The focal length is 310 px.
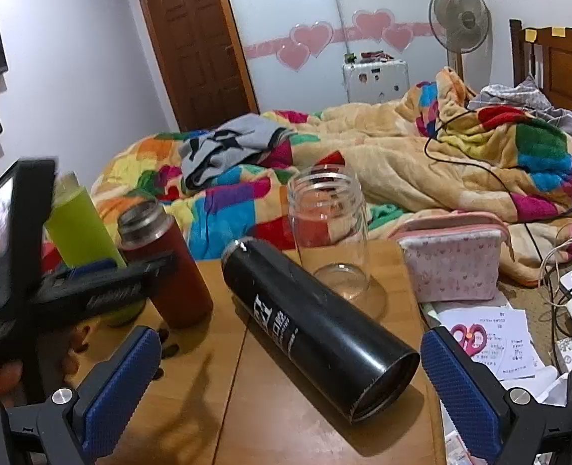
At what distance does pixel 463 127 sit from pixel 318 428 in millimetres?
737

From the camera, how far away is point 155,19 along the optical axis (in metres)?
2.227

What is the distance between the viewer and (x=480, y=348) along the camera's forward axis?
375 millimetres

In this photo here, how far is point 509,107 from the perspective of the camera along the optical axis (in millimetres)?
540

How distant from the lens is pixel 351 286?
11.43 inches

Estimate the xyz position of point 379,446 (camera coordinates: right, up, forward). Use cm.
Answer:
(6.5, -14.8, 17.1)

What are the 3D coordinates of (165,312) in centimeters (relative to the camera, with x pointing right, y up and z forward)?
(-12.5, -8.2, 29.9)

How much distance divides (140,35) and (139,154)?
7.040ft

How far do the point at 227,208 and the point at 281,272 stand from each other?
0.378 meters

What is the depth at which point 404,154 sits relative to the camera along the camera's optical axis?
0.600 m

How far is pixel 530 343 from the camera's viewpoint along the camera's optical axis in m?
0.346

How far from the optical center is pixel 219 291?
1.156ft

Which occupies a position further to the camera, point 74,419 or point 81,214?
point 81,214

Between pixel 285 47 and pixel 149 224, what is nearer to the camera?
pixel 149 224

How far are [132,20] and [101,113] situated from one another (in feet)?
3.950

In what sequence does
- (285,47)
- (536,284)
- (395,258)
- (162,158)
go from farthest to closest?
(285,47), (162,158), (536,284), (395,258)

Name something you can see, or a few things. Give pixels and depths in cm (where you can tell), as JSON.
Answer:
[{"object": "black flask", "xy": [319, 327], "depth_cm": 19.8}, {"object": "pink pouch", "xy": [453, 261], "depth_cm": 43.1}, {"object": "clear glass jar", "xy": [332, 232]}]

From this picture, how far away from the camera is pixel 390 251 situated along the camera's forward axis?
0.350 metres
